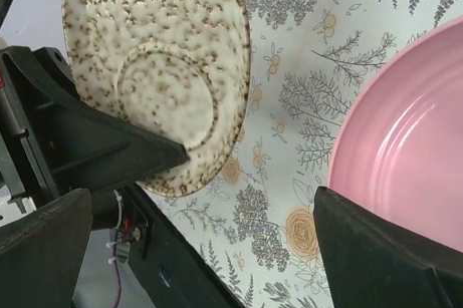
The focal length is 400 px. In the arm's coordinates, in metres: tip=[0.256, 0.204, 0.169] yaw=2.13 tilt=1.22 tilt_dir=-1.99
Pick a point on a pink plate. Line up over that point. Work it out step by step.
Pink plate: at (430, 154)
Going straight down, the gripper lands at: (410, 181)
Offset right in the image ≈ 0.011 m
Offset up in the image ≈ 0.016 m
Image right, in the arm's axes = (cos(yaw), sin(yaw)) = (cos(2.13), sin(2.13)) = (-0.531, 0.848)
Image up, in the arm's axes = (-sin(yaw), cos(yaw)) = (-0.848, -0.531)
Move = offset right × image right + offset up × image up = 0.011 × (-0.531, 0.848) + 0.016 × (-0.848, -0.531) = (-0.019, 0.001) m
Goal = tip + move = (0.256, 0.204) + (-0.019, 0.001) = (0.237, 0.205) m
Length of the move = √((-0.019)² + 0.001²) = 0.019 m
Lined up before the move (within 0.02 m)? 0.019 < 0.02, so yes
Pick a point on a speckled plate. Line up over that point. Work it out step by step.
Speckled plate: at (156, 18)
Going straight down, the gripper lands at: (410, 181)
Offset right in the image ≈ -0.065 m
Offset up in the image ≈ 0.089 m
Image right, in the arm's axes = (cos(yaw), sin(yaw)) = (cos(2.13), sin(2.13)) = (-0.531, 0.848)
Image up, in the arm's axes = (-sin(yaw), cos(yaw)) = (-0.848, -0.531)
Move = offset right × image right + offset up × image up = -0.065 × (-0.531, 0.848) + 0.089 × (-0.848, -0.531) = (-0.041, -0.102) m
Goal = tip + move = (0.256, 0.204) + (-0.041, -0.102) = (0.215, 0.102) m
Length of the move = √((-0.041)² + (-0.102)²) = 0.110 m
Lined up before the move (within 0.02 m)? 0.110 ≥ 0.02, so no
